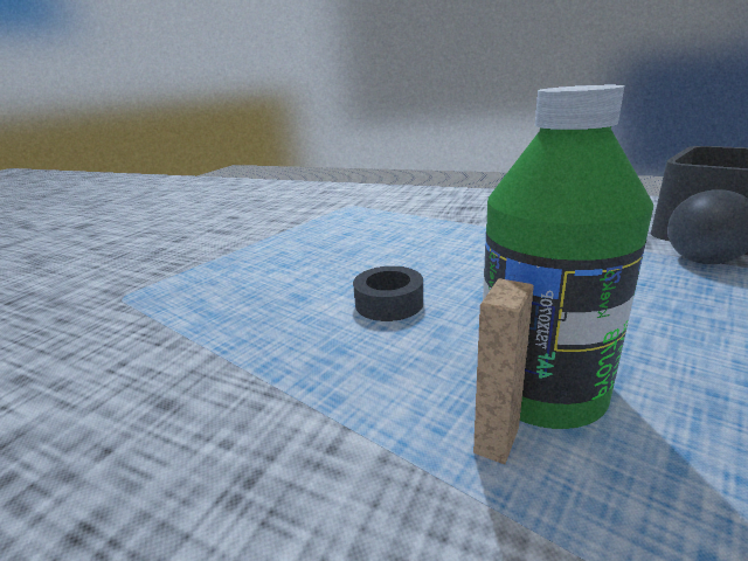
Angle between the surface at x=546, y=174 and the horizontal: 56°
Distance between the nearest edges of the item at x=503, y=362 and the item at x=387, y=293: 10.3 centimetres
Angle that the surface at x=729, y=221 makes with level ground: 62°
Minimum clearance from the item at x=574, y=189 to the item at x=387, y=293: 6.6 centimetres
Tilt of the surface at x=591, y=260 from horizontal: 89°
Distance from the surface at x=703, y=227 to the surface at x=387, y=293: 23.6 centimetres
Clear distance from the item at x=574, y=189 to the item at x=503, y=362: 0.6 centimetres
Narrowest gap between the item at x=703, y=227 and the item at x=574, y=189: 15.9 centimetres
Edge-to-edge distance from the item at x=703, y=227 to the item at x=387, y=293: 20.0 centimetres
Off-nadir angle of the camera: 64°
